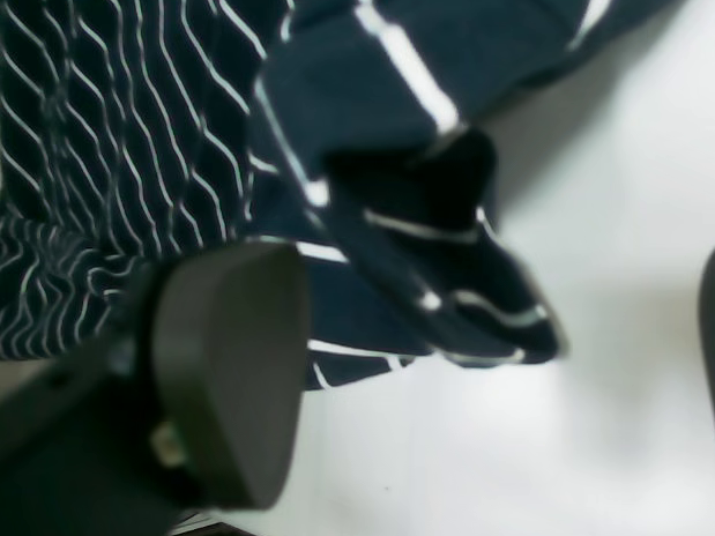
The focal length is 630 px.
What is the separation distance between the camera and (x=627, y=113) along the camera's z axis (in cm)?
13.7

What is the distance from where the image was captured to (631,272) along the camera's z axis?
134 mm

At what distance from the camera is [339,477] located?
234 mm

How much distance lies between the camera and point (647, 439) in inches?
5.08

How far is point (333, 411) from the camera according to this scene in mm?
237

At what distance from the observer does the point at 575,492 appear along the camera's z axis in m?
0.146

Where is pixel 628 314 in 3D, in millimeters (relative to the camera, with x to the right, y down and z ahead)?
(61, 10, 134)

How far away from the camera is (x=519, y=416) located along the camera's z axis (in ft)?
0.532

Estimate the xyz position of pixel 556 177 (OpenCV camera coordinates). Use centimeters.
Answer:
(4.9, -2.3, 15.3)

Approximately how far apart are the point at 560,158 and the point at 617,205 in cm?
2.1

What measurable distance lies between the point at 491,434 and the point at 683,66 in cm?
10.5

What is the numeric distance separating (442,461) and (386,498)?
3.3 centimetres

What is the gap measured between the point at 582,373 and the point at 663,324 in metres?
0.025

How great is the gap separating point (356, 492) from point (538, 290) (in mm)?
110

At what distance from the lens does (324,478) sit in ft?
0.792

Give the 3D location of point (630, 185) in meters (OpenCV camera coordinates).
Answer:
(0.061, -0.019, 0.136)

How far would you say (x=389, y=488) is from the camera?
20.8 centimetres
